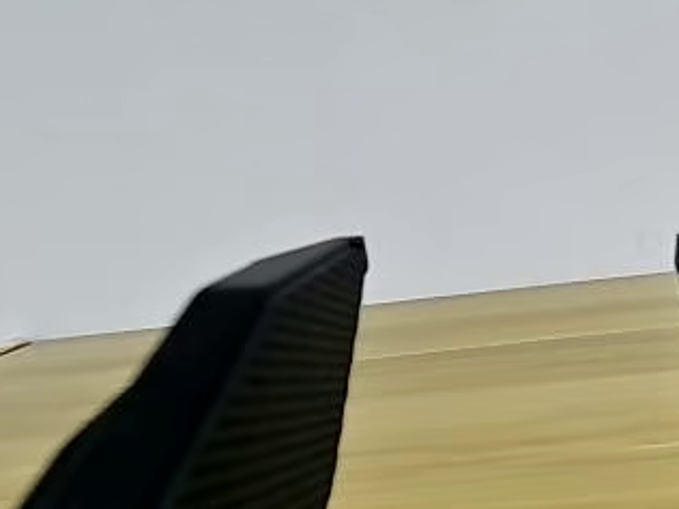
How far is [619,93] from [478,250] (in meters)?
0.207

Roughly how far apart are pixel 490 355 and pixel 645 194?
22.9 cm

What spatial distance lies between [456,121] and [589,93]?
0.433 ft

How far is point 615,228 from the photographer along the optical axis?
61.6 centimetres

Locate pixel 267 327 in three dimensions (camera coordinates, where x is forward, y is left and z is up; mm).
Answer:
(70, 7, -8)

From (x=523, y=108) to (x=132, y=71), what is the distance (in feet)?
1.221

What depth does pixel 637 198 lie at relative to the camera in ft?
1.975

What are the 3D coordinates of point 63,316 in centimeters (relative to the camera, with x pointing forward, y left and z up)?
(73.3, 27.4, -6.2)

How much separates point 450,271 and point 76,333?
39.1 cm

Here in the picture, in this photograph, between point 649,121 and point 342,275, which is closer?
point 342,275

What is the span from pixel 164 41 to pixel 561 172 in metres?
0.397

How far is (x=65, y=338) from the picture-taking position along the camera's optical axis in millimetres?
746

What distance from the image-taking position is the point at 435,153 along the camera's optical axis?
0.628 meters

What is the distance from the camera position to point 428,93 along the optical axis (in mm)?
617

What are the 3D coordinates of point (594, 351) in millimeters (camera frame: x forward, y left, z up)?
(520, -213, -82)

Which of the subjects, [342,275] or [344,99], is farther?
[344,99]

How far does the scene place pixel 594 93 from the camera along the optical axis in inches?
23.18

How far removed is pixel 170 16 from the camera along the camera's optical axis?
0.640 m

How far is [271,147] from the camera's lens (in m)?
0.651

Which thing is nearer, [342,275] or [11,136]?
[342,275]

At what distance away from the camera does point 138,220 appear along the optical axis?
0.691m
